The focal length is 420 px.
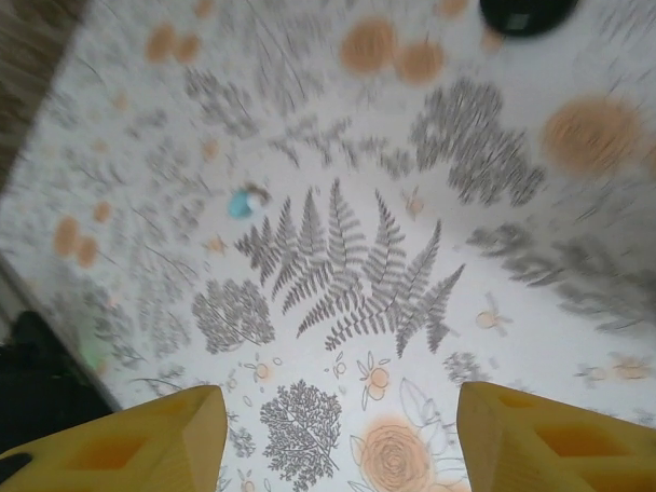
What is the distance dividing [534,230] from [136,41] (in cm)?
39.5

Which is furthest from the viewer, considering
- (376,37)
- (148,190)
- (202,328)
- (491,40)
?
(148,190)

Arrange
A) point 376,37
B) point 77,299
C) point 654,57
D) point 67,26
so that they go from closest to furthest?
point 654,57
point 376,37
point 77,299
point 67,26

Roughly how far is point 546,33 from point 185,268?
11.06 inches

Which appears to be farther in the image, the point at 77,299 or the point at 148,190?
the point at 77,299

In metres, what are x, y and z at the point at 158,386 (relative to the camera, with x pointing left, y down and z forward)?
(0.127, 0.106, 0.317)

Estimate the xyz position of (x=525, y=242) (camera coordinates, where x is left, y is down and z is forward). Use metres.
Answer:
(-0.100, -0.002, 0.211)

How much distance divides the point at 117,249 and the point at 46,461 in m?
0.336

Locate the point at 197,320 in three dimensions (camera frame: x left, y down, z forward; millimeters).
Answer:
(95, 55, 309)

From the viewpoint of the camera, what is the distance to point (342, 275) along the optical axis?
258 mm

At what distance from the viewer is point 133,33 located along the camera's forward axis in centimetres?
40.8

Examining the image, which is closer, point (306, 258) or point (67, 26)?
point (306, 258)

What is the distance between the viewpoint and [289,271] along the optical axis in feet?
0.909

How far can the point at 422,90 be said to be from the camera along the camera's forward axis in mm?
251

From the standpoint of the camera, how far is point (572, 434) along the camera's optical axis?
0.070m

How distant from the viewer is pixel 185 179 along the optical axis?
1.112 ft

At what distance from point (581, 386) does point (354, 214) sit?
5.85 inches

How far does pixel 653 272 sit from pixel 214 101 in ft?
1.015

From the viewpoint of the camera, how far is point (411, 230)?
241 millimetres

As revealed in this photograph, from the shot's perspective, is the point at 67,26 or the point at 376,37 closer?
the point at 376,37

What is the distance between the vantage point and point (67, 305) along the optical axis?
0.389 m

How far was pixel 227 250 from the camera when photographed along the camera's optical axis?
30.5 cm

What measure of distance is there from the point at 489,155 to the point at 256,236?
0.159 meters
